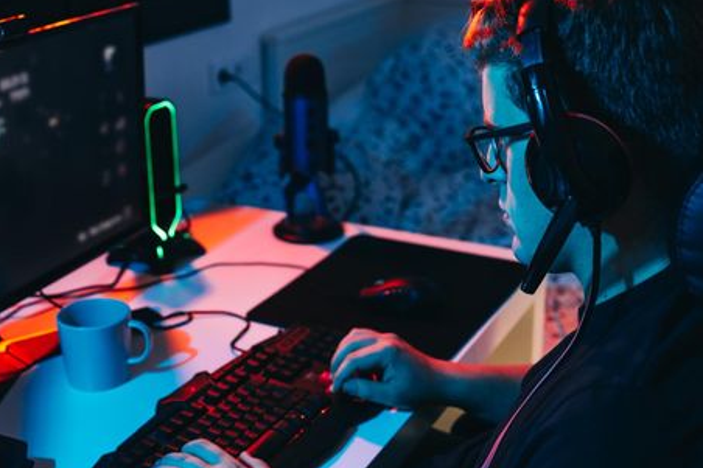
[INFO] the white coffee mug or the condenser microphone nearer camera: white coffee mug
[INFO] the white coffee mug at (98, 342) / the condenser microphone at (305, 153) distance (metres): 0.6
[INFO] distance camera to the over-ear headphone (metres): 1.4
